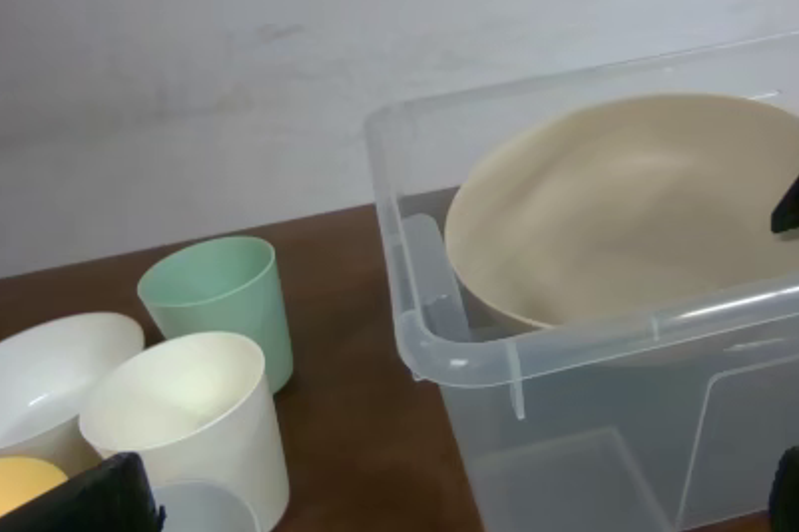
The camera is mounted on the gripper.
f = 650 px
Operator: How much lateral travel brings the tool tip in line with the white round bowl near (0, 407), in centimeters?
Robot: left 29.2 cm
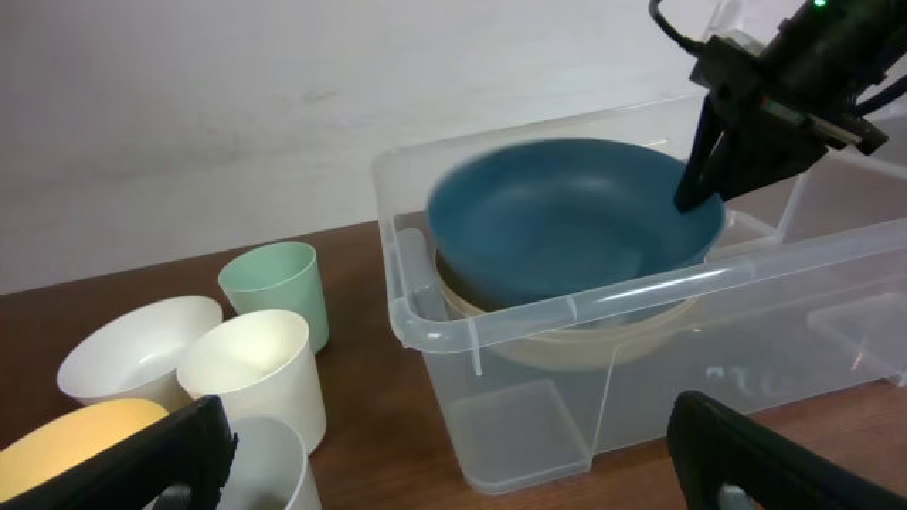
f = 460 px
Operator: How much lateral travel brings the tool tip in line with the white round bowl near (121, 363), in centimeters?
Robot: left 29.2 cm
